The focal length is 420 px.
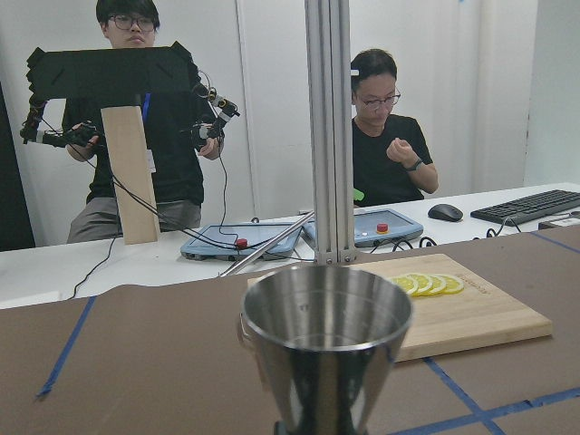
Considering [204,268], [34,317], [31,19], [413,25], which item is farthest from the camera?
[413,25]

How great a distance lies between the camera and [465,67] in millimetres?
2543

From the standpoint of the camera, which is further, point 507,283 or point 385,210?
point 385,210

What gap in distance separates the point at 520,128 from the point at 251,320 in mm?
2563

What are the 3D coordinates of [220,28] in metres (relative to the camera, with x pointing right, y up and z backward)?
(-0.394, 1.078, -2.372)

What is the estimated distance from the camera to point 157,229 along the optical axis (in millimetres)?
1287

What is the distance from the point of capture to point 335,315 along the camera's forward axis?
142mm

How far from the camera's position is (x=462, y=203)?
145.4cm

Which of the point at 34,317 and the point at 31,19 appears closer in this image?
the point at 34,317

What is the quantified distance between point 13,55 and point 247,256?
1963mm

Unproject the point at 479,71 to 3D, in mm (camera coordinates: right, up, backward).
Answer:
(1104, 869, -2456)

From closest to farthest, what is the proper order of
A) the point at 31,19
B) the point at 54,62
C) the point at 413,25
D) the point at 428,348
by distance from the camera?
the point at 428,348
the point at 54,62
the point at 31,19
the point at 413,25

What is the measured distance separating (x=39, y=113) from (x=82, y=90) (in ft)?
0.797

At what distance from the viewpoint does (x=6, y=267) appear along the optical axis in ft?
3.704

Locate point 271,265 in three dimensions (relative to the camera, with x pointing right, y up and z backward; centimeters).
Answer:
(-4.6, -10.9, -101.6)

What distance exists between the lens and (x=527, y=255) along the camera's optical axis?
0.717m

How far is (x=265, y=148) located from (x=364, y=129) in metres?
0.974

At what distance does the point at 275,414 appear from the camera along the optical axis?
389 millimetres

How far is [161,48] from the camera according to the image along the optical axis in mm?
1144

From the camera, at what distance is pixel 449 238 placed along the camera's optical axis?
112.4 centimetres

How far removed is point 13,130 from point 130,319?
2.150 m

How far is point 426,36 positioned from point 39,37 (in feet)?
7.343

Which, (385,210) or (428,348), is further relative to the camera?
(385,210)
